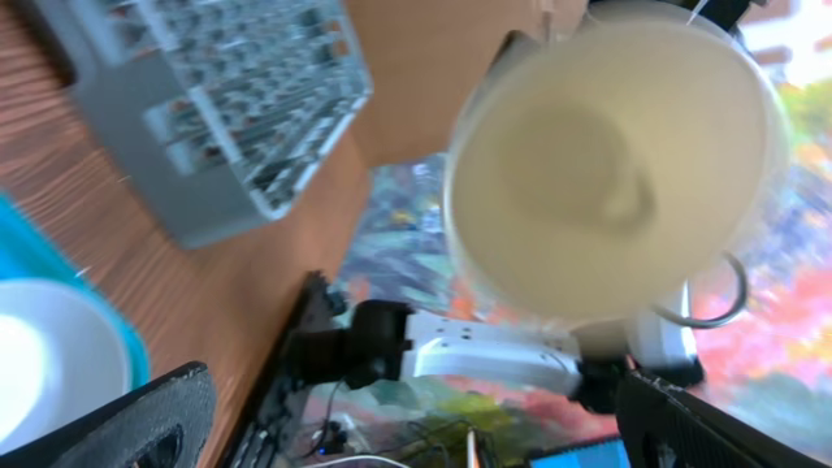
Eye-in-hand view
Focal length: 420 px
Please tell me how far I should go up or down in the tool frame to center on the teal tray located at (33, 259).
Down by 6.6 centimetres

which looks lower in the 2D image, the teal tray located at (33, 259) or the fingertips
The fingertips

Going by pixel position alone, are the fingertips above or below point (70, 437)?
Above

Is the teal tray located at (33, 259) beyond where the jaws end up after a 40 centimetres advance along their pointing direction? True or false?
False

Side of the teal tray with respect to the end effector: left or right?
left

